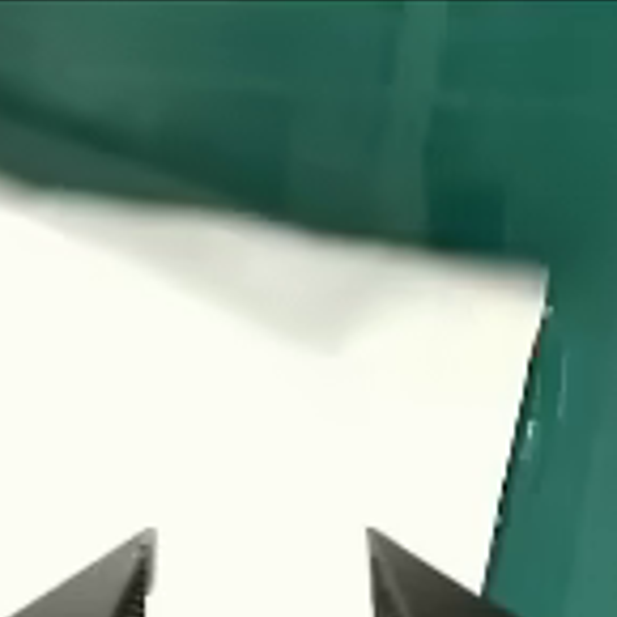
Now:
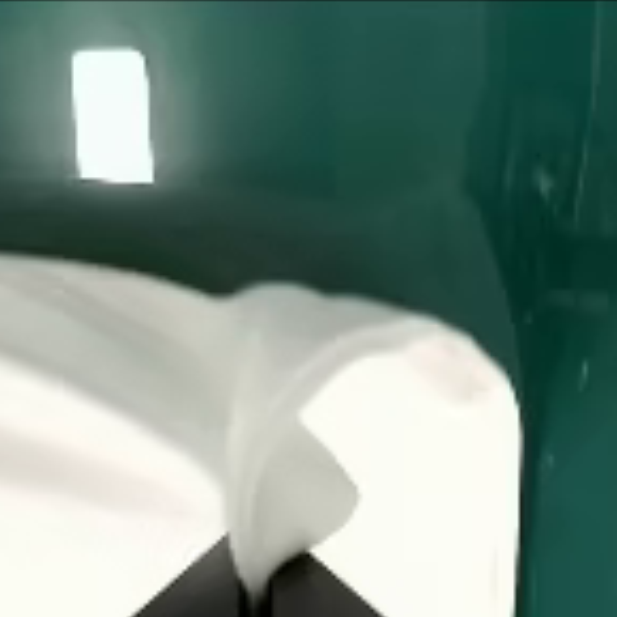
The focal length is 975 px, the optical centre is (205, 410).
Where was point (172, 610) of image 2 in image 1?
on the gripper
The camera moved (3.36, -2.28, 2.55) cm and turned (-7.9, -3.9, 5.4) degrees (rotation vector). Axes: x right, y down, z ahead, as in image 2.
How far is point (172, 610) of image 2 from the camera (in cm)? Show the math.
Same point in image 1: it moves with the camera, so can't triangulate
Depth ≈ 13.1 cm
